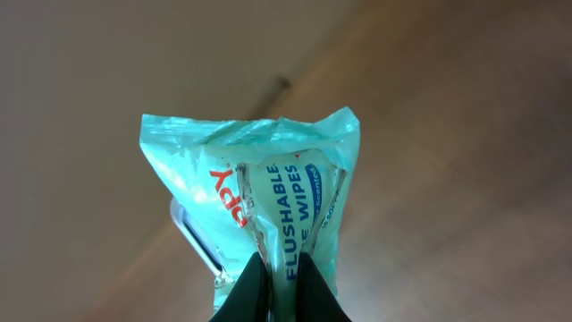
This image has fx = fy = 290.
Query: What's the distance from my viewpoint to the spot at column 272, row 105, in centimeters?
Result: It's roughly 36 centimeters from the lens.
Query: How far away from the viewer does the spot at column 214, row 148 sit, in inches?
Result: Roughly 4 inches from the viewpoint.
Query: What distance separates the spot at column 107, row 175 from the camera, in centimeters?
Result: Approximately 31 centimeters.
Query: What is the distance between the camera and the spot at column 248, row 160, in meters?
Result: I'd say 0.09 meters.
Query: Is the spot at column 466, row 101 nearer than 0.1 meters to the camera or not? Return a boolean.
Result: false
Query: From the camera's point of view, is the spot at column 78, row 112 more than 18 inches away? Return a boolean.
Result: false
